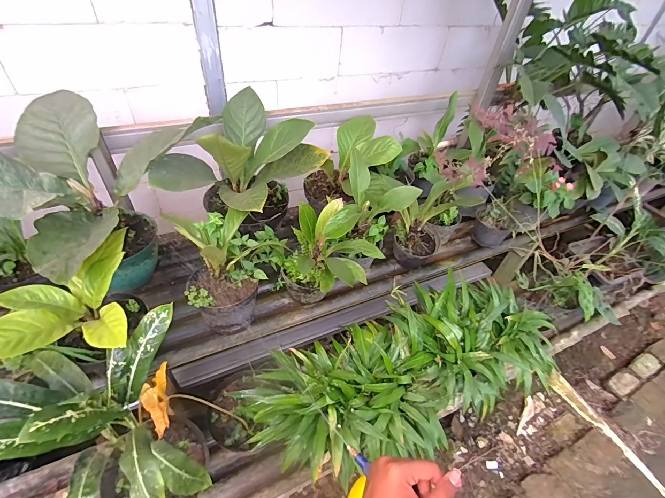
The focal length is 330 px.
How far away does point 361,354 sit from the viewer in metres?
1.009

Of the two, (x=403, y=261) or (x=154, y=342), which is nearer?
(x=154, y=342)

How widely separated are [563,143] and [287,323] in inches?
54.64

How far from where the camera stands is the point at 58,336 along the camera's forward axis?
2.086 ft

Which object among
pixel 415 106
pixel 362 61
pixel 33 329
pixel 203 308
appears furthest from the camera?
pixel 362 61

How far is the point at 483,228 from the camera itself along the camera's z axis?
1.284 metres

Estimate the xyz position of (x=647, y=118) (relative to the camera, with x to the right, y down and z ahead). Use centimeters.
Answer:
(145.0, -60.1, 153.2)

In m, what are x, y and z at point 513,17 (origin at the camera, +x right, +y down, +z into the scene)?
(0.675, -0.862, 1.242)

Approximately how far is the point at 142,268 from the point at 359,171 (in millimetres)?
692

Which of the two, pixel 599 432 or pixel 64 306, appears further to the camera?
pixel 599 432

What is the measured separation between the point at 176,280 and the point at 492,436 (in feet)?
5.211

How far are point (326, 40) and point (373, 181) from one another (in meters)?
0.760

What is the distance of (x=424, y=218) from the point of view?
3.452 ft

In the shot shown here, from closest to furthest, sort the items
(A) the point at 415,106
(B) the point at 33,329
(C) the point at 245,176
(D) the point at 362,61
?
(B) the point at 33,329, (C) the point at 245,176, (A) the point at 415,106, (D) the point at 362,61

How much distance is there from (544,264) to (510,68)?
2.806ft

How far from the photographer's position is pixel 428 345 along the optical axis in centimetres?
98.9

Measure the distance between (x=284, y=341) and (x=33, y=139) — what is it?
3.162ft

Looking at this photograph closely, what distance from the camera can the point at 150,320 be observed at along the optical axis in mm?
650

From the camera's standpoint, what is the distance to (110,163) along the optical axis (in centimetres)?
102.8

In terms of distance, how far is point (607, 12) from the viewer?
54.78 inches

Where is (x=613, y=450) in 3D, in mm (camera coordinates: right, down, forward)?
(1342, 960, 1587)

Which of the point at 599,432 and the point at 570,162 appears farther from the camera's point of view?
the point at 599,432

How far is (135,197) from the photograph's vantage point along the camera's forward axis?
158.3 centimetres
